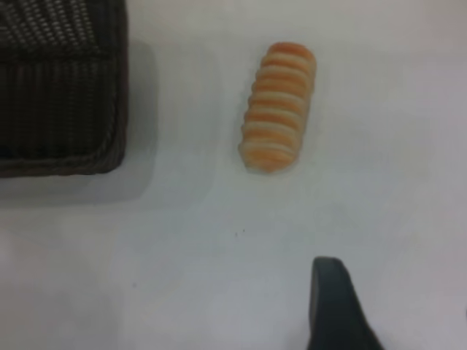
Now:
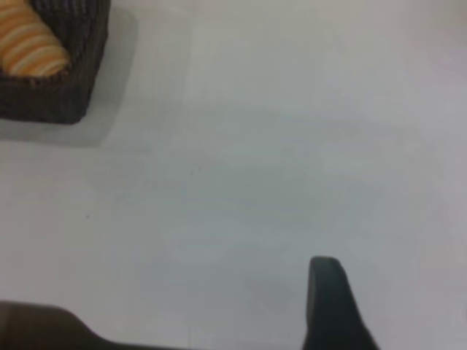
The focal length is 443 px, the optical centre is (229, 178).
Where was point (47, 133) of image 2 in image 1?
[90, 193]
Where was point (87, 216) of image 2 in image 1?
[132, 285]
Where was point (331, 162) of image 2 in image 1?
[387, 226]
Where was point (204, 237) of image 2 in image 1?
[249, 311]
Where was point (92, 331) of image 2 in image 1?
out of view
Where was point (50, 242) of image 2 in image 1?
[96, 312]
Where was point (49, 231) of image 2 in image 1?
[95, 300]
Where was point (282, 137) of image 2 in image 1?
[333, 195]
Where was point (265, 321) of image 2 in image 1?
out of view
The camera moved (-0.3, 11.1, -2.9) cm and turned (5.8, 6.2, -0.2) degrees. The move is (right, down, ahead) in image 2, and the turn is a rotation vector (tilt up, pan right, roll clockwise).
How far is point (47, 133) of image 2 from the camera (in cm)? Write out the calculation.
Match in image 1: (90, 193)
Lens distortion: small
Corrected for the turn = (90, 193) rotated by (-5.8, -6.2, 0.2) degrees = (34, 239)
Parallax in y = 239 - 133 = 106 px
Pixels from centre = 239 - 178 = 61 px
Depth = (focal length * move down - pixels from centre * move ahead) / parallax = (443 * 11.1 - 61 * (-2.9)) / 106 = (4917.3 - (-176.9)) / 106 = 5094.2 / 106 = 48.1 cm
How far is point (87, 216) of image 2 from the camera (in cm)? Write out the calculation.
Match in image 1: (132, 285)
Lens distortion: small
Corrected for the turn = (132, 285) rotated by (-5.8, -6.2, 0.2) degrees = (76, 338)
Parallax in y = 338 - 216 = 122 px
Pixels from centre = 338 - 178 = 160 px
Depth = (focal length * move down - pixels from centre * move ahead) / parallax = (443 * 11.1 - 160 * (-2.9)) / 122 = (4917.3 - (-464)) / 122 = 5381.3 / 122 = 44.1 cm
